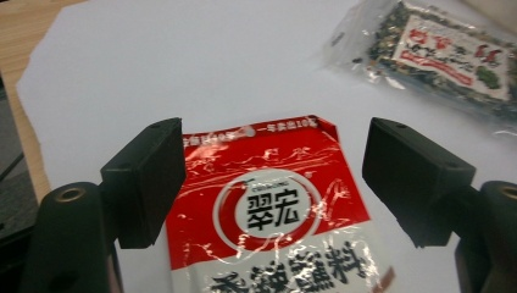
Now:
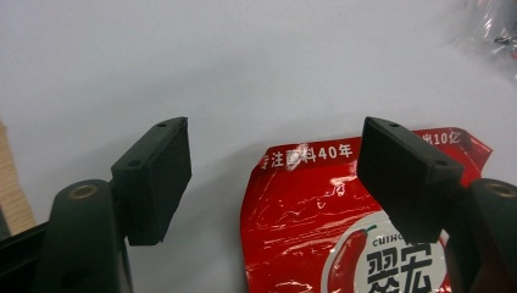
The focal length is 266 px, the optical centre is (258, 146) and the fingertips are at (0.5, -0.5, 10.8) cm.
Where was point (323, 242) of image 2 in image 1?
[213, 188]
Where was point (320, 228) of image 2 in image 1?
[211, 180]
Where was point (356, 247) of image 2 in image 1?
[238, 192]
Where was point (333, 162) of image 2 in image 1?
[226, 141]
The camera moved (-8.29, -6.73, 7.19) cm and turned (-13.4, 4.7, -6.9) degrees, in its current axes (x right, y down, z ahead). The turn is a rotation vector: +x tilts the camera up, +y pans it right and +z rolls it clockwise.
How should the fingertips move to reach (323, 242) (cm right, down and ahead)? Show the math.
Match in image 1: (213, 188)
Lens distortion: small
Corrected for the turn = (213, 188) rotated by (13.4, -4.7, 6.9) degrees = (190, 119)
Parallax in x = 190 − 323 = -133 px
Pixels from centre = 190 − 258 = -68 px
Depth = (focal length × move right − pixels from centre × move ahead) / parallax = (266 × (-8.29) − (-68) × 7.19) / (-133) = (-2205.14 − (-488.92)) / (-133) = -1716.22 / (-133) = 12.9 cm
Right of the camera = (x − centre x) × depth / focal length = (323 − 258) × 12.9 / 266 = 3.2 cm
Down from the camera = (y − centre y) × depth / focal length = (242 − 146) × 12.9 / 266 = 4.7 cm
Offset = (right, down, depth) − fingertips = (3.2, 4.7, 12.9) − (0.5, -0.5, 10.8) = (2.7, 5.2, 2.1) cm
Between the fingers? no
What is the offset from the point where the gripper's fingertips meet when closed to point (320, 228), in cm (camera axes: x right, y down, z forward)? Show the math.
Match in image 1: (211, 180)
Lens distortion: small
Corrected for the turn = (211, 180) rotated by (13.4, -4.7, 6.9) degrees = (188, 110)
Parallax in x = 188 − 320 = -132 px
Pixels from centre = 188 − 258 = -70 px
Depth = (focal length × move right − pixels from centre × move ahead) / parallax = (266 × (-8.29) − (-70) × 7.19) / (-132) = (-2205.14 − (-503.3)) / (-132) = -1701.84 / (-132) = 12.9 cm
Right of the camera = (x − centre x) × depth / focal length = (320 − 258) × 12.9 / 266 = 3.0 cm
Down from the camera = (y − centre y) × depth / focal length = (228 − 146) × 12.9 / 266 = 4.0 cm
Offset = (right, down, depth) − fingertips = (3.0, 4.0, 12.9) − (0.5, -0.5, 10.8) = (2.5, 4.5, 2.1) cm
Between the fingers? no
